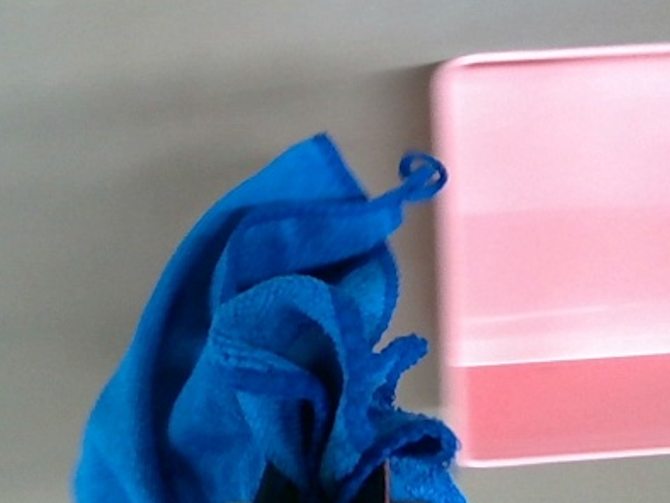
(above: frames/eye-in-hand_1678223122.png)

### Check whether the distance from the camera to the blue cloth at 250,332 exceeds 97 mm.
yes

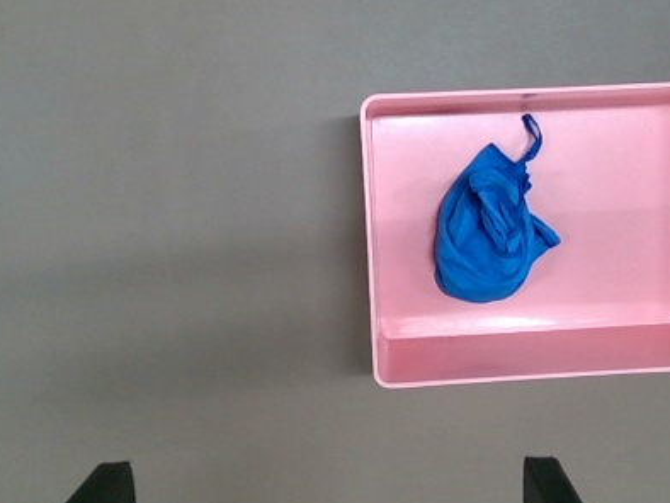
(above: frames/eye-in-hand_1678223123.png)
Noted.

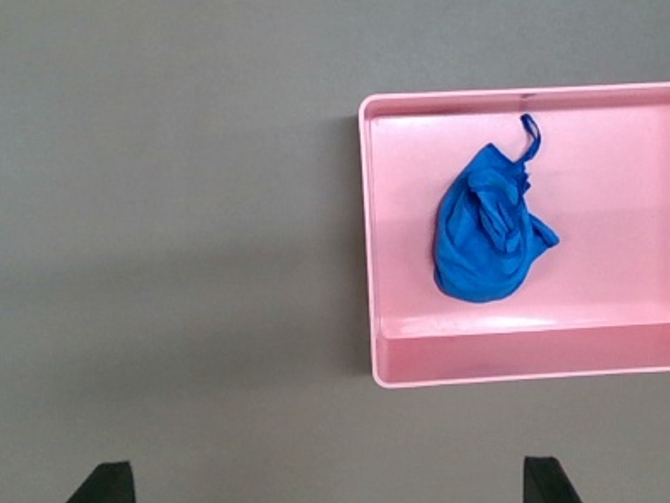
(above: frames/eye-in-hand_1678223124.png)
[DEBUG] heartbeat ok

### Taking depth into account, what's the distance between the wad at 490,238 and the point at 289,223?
186 mm

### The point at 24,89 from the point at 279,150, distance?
239 mm

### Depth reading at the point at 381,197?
616 mm

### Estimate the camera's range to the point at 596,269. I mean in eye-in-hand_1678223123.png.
618 mm

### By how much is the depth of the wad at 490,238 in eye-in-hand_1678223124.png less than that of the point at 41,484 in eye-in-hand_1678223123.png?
97 mm

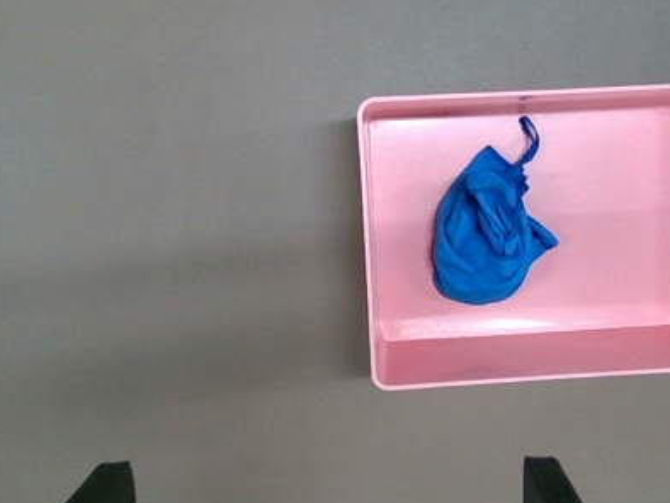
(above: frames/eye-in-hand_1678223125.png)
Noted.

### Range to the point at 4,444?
669 mm

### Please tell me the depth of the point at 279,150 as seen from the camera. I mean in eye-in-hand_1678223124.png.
612 mm

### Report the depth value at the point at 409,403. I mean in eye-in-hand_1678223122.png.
469 mm

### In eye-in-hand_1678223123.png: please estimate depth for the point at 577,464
650 mm

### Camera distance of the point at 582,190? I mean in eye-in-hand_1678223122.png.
412 mm

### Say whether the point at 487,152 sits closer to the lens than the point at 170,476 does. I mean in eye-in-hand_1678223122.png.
no

